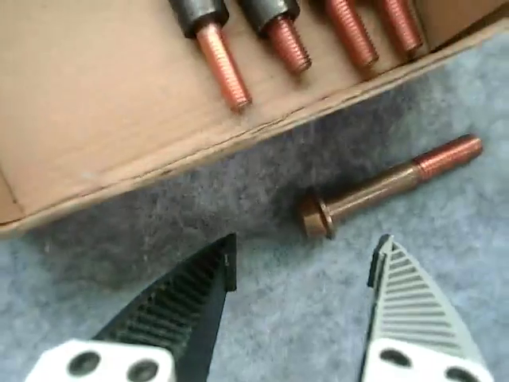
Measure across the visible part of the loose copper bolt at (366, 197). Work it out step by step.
True span: about 6.6 cm
Endpoints: (302, 221), (472, 159)
Span in the image = sqrt((472 - 302)^2 + (221 - 159)^2) = 181 px
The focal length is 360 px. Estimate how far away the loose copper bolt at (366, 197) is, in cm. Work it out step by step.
Depth = focal length * true span / span in the image = 360 * 6.6 / 181 = 13.1 cm
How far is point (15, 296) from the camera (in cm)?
13.2
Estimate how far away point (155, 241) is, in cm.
13.3
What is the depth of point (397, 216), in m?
0.14
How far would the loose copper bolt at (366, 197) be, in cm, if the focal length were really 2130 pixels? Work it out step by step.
Depth = focal length * true span / span in the image = 2130 * 6.6 / 181 = 77.7 cm
